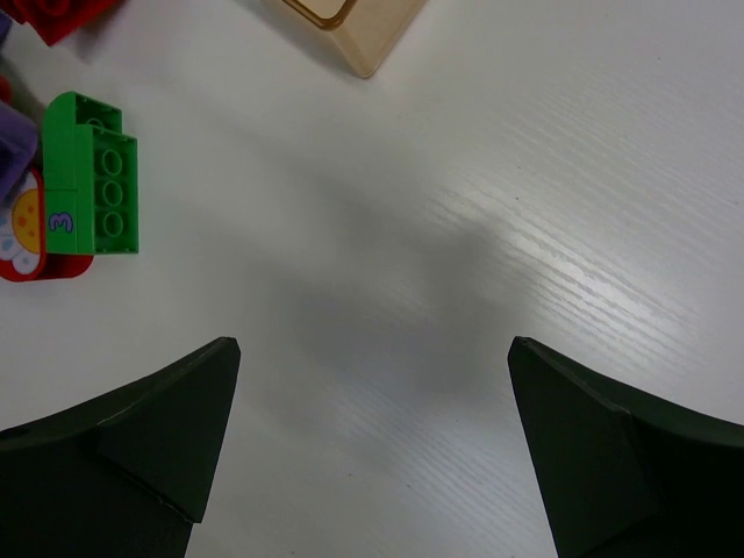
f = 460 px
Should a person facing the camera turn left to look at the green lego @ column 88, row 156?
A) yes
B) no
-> B
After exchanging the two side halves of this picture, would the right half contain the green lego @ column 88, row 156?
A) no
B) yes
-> B
